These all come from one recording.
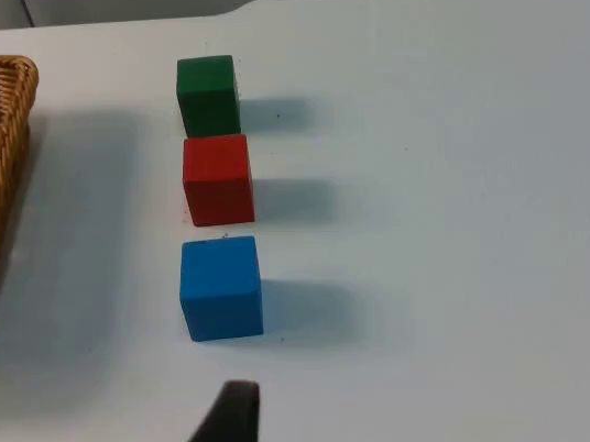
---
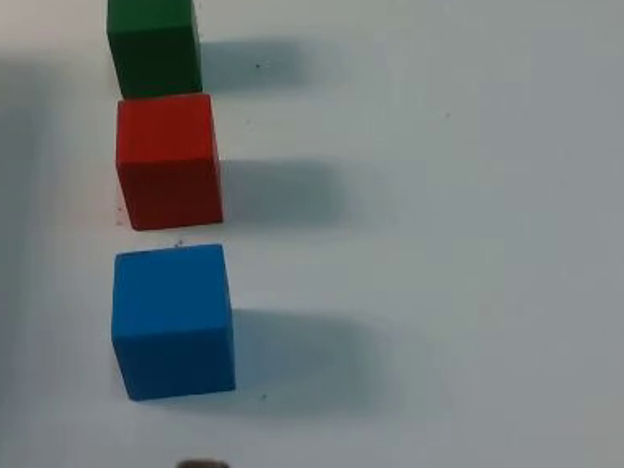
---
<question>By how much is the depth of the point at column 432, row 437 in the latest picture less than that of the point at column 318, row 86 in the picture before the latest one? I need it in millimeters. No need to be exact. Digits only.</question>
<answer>186</answer>
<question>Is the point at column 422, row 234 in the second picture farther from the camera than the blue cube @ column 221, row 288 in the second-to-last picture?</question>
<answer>Yes.</answer>
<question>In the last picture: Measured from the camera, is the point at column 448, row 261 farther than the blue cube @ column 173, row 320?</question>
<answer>Yes.</answer>
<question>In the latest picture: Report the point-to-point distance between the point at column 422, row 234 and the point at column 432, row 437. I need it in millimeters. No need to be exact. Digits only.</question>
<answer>116</answer>
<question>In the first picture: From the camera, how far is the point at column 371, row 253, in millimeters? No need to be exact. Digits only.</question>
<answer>489</answer>
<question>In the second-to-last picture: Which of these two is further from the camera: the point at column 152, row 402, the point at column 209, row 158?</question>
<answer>point at column 209, row 158</answer>
